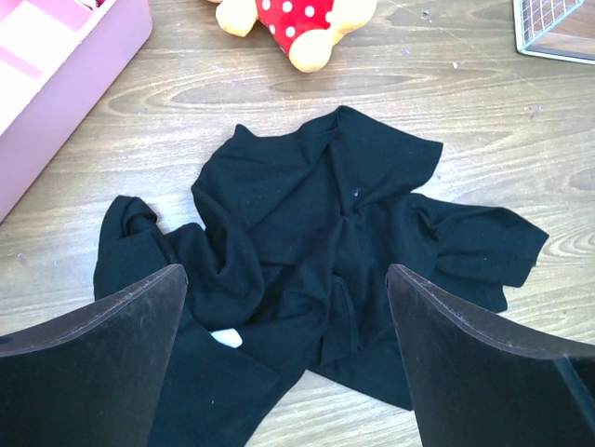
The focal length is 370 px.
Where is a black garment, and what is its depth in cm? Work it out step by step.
Pixel: (309, 211)
Opposite edges: (292, 133), (347, 386)
Apparent size = √((347 − 292)² + (386 − 133)²) = 259 px
Physical size ≈ 24.2 cm
Depth = focal length × physical size / apparent size = 370 × 24.2 / 259 = 34.6 cm
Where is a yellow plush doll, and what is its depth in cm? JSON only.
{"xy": [307, 28], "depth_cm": 32.3}
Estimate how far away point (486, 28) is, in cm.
41.7
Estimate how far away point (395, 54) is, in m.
0.393
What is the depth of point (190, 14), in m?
0.361
